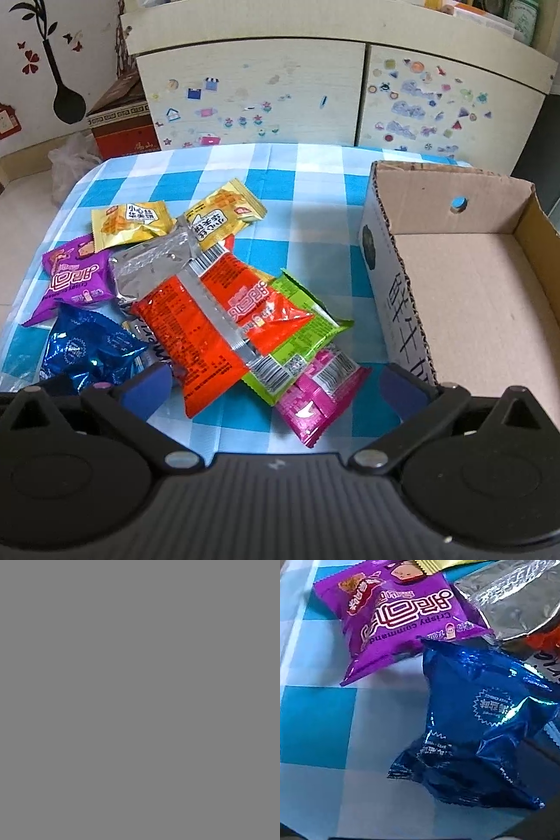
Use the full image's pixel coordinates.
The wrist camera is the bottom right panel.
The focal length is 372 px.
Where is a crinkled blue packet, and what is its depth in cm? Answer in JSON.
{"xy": [486, 724], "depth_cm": 16.9}
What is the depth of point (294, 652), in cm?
26.9
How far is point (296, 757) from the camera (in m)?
0.228
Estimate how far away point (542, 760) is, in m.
0.110
